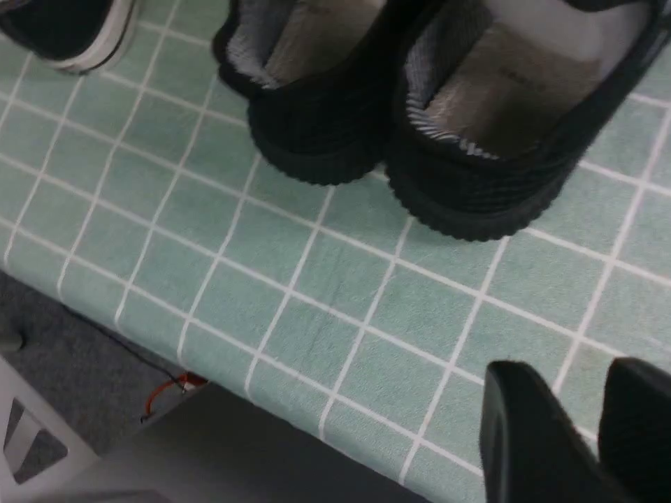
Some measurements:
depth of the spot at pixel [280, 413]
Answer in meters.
I'd estimate 0.35 m.
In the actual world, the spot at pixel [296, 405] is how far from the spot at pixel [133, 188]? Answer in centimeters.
They're about 17 cm apart.
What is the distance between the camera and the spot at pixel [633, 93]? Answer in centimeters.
About 32 cm from the camera.
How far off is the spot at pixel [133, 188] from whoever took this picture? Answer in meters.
I'd estimate 0.40 m.
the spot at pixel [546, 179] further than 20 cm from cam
yes
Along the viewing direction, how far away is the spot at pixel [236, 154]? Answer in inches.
Roughly 15 in from the viewpoint.
